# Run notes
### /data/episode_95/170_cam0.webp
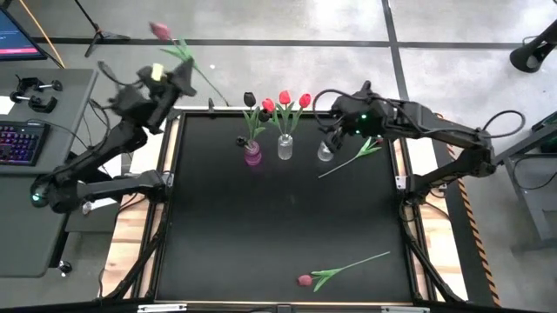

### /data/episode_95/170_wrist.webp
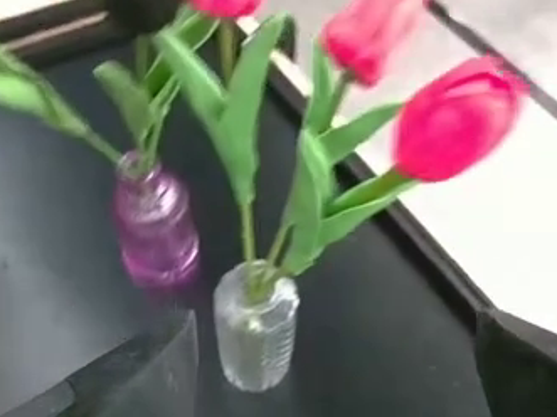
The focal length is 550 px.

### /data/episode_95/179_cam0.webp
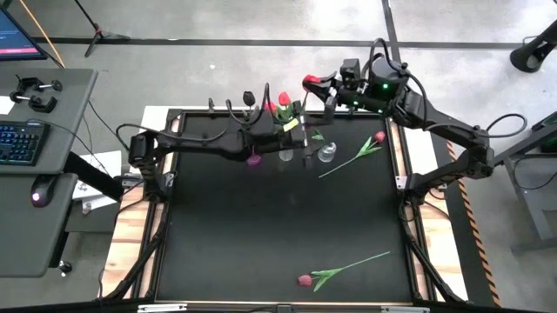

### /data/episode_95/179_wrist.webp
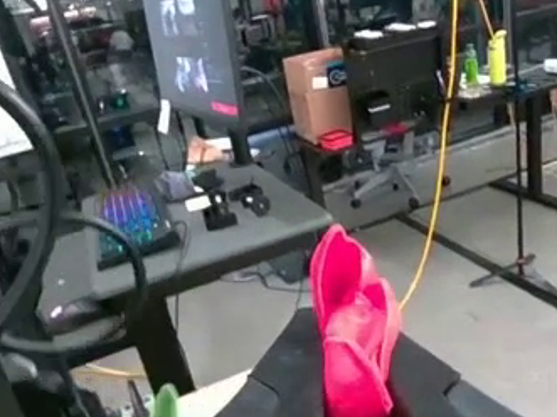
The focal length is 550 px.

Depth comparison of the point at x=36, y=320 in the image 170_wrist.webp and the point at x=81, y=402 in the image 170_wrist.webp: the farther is the point at x=36, y=320 in the image 170_wrist.webp.
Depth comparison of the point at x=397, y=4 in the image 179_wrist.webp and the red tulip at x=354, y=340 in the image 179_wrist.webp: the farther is the point at x=397, y=4 in the image 179_wrist.webp.
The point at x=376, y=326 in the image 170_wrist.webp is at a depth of 46.6 centimetres.
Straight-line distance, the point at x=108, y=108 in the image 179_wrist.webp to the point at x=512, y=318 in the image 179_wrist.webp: 264.0 centimetres.
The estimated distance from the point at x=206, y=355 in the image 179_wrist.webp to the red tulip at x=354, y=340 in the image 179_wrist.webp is 245.0 centimetres.
